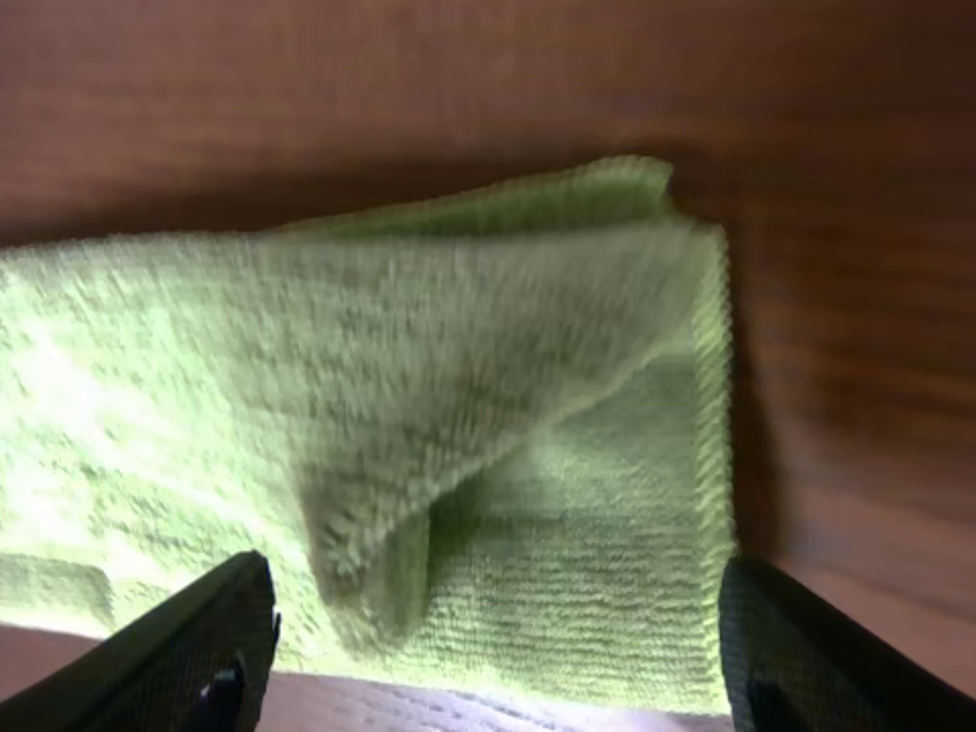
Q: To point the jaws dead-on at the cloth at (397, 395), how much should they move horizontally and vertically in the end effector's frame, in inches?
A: Left by 0.6 in, up by 0.8 in.
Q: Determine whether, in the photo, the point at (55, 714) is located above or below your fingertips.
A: Below.
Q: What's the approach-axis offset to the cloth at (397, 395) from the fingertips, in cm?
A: 2.5 cm.
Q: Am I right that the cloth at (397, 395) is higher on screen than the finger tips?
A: Yes.
